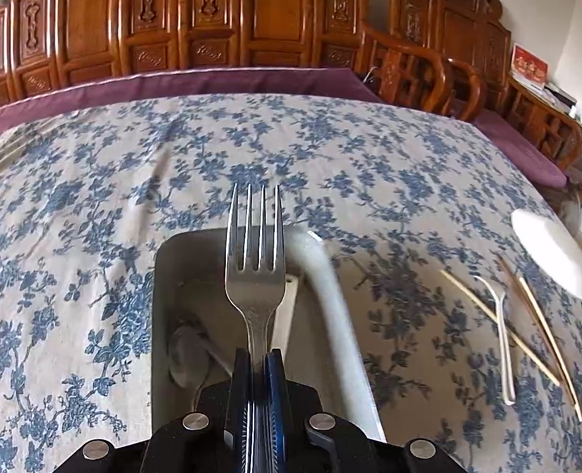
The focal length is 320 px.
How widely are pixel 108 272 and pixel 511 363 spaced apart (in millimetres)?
392

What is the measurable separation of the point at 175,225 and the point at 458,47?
1488 millimetres

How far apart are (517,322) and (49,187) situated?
1.909 ft

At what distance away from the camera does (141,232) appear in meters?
0.29

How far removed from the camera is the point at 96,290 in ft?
0.79

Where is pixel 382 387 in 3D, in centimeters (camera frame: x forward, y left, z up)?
(21.9, -7.2, -11.1)

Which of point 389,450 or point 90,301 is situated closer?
point 389,450

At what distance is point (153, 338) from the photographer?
168mm

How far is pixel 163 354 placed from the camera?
0.19 meters

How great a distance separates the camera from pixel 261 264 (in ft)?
0.48

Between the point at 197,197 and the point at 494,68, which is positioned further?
the point at 494,68

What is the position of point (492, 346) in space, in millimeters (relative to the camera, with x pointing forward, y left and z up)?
(256, -199, -98)

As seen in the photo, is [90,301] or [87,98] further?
[87,98]

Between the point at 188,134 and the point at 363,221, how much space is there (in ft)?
0.90

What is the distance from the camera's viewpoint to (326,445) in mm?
68

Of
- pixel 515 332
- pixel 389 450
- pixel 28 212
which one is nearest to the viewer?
pixel 389 450

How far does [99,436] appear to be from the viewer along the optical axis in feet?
0.52

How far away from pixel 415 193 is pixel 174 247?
0.32 m

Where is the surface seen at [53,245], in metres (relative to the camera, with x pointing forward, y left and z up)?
(0.266, 0.241, -0.002)

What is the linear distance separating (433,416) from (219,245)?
21.5cm

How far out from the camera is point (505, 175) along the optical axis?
1.724 ft

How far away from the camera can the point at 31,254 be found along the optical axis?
0.833 ft

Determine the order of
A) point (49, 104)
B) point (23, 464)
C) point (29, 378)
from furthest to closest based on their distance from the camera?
1. point (49, 104)
2. point (29, 378)
3. point (23, 464)
